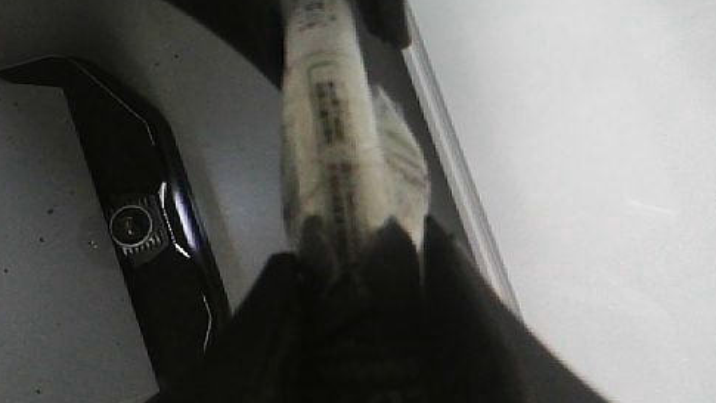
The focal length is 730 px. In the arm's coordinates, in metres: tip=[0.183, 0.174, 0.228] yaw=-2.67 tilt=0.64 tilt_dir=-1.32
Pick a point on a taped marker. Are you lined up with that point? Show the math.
Taped marker: at (324, 93)
Going straight down, the gripper lands at: (374, 305)
Gap right in the image ≈ -0.007 m
Gap up in the image ≈ 0.037 m
Image right, in the arm's axes = (cos(yaw), sin(yaw)) = (cos(-2.67), sin(-2.67)) = (-0.891, -0.454)
Image up, in the arm's axes = (-sin(yaw), cos(yaw)) = (0.454, -0.891)
Move = gap right * image right + gap up * image up = -0.007 * (-0.891, -0.454) + 0.037 * (0.454, -0.891) = (0.023, -0.030) m
Goal = tip + move = (0.183, 0.174) + (0.023, -0.030) = (0.206, 0.144) m
Distance to move = sqrt(0.023^2 + (-0.030)^2) = 0.038 m
Lined up (within 0.02 m)? 0.038 >= 0.02, so no
